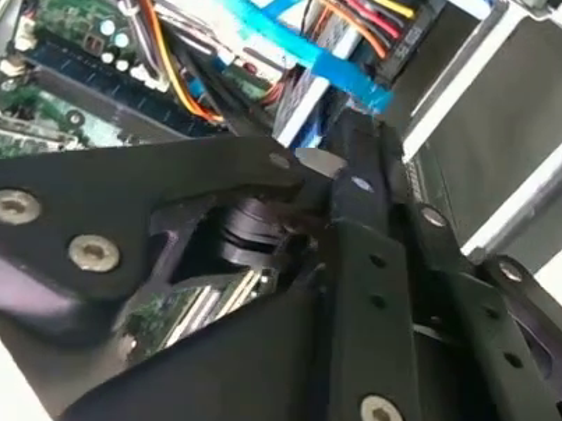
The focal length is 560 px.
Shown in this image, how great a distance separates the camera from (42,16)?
32.5 centimetres

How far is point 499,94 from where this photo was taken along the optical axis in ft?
0.92

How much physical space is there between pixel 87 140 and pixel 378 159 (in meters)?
0.28

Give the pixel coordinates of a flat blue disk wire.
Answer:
(248,16)

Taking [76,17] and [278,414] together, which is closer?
[278,414]

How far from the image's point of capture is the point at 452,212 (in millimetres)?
277

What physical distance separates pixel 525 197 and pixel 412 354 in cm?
13.5

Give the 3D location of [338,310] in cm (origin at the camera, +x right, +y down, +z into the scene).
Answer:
(0.8, 1.4, 7.6)

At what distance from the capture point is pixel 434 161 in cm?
32.1

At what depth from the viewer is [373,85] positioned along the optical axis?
18.0 centimetres

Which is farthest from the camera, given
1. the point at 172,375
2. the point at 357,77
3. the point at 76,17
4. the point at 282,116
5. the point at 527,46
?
the point at 76,17

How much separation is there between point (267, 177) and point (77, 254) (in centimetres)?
4.3

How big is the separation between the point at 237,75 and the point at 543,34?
173mm

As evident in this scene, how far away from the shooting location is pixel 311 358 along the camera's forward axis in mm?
76

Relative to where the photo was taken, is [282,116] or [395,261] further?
[282,116]

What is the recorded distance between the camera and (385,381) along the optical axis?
0.07 m

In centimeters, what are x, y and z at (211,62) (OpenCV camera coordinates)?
(-3.6, -7.8, 28.9)

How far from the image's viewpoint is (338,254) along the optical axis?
0.09 m
